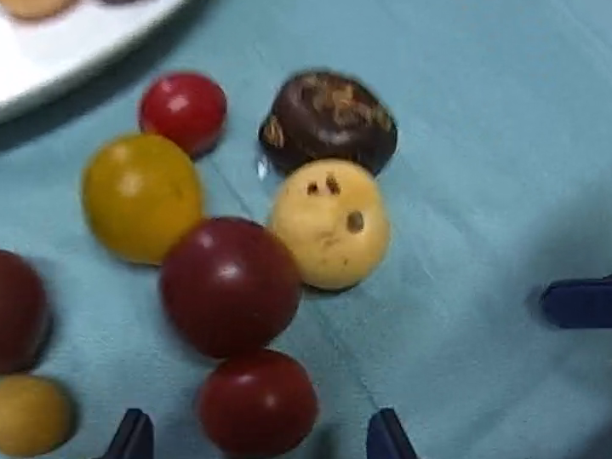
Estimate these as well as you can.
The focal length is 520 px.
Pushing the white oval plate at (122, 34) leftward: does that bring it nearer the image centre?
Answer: No.
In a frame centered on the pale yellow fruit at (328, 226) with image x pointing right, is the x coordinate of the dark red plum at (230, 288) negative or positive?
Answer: Negative.
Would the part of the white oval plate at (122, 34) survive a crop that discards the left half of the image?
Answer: No.
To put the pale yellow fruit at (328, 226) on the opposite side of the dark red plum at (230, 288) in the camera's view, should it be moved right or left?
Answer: Left.
